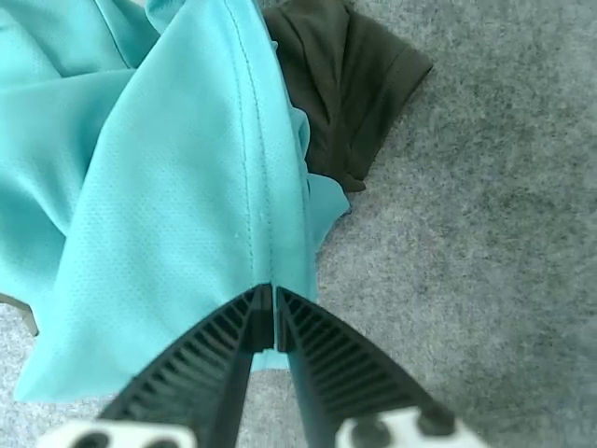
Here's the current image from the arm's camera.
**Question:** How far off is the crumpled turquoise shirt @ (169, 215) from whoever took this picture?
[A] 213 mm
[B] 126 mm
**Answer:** B

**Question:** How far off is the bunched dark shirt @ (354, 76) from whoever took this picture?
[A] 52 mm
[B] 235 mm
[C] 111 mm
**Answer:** B

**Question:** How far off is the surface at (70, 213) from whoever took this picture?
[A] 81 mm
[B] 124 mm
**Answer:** B

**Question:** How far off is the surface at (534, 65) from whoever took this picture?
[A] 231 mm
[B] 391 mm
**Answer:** A

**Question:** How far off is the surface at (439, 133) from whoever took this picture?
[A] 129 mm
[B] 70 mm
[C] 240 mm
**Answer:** C

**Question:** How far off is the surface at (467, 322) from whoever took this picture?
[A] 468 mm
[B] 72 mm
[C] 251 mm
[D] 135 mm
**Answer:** C

